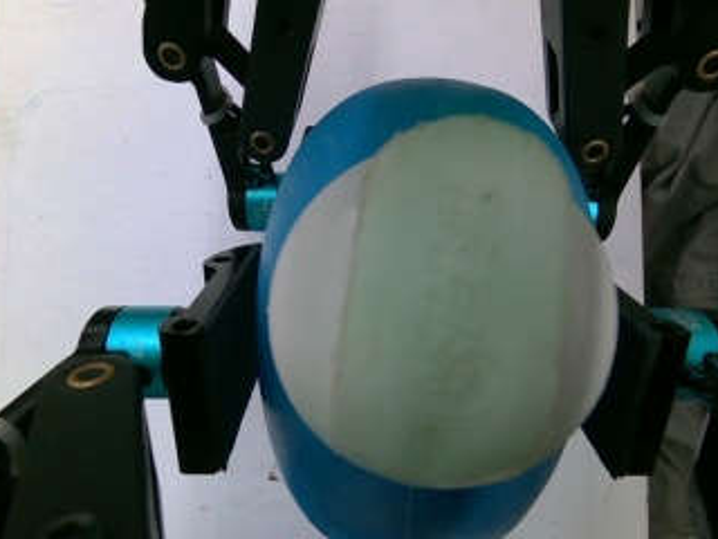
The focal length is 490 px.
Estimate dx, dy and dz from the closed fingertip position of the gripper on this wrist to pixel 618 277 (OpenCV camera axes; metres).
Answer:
(0.171, -0.002, 0.225)

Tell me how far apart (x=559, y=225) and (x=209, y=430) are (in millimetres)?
61

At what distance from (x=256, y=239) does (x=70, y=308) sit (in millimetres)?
158

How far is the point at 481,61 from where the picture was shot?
1.167 ft

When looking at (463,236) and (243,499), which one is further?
(243,499)

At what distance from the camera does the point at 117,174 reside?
379mm

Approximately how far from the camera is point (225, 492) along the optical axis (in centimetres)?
35.5

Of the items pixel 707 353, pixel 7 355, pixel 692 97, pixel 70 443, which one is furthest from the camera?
pixel 7 355

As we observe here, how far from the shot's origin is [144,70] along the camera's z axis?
0.382m

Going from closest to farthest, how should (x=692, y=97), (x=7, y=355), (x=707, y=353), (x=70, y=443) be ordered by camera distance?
(x=70, y=443) → (x=707, y=353) → (x=692, y=97) → (x=7, y=355)

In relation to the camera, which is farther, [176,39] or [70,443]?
[176,39]

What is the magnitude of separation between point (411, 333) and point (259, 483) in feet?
1.110

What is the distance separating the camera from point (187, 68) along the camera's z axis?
10.0 centimetres

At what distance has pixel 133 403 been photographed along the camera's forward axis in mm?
64

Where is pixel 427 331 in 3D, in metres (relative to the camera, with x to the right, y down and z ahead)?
(0.008, 0.008, 0.060)

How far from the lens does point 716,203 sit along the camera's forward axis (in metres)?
0.344

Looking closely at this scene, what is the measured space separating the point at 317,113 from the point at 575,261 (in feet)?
1.084

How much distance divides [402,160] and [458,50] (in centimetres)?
33.8

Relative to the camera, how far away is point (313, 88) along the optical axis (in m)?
0.367

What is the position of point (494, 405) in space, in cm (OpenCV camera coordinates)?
(1.7, 1.7, 6.1)

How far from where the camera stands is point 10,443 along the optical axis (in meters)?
0.063

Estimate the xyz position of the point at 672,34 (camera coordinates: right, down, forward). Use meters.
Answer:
(0.060, -0.045, 0.093)

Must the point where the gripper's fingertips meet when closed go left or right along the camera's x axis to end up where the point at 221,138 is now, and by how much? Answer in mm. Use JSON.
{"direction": "left", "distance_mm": 41}

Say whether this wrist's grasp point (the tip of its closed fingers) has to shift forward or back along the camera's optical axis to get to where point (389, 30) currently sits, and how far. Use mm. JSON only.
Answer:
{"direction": "forward", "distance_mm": 250}

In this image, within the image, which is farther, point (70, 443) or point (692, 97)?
point (692, 97)

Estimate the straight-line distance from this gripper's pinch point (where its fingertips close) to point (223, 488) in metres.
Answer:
0.307

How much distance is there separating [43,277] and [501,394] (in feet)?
1.365
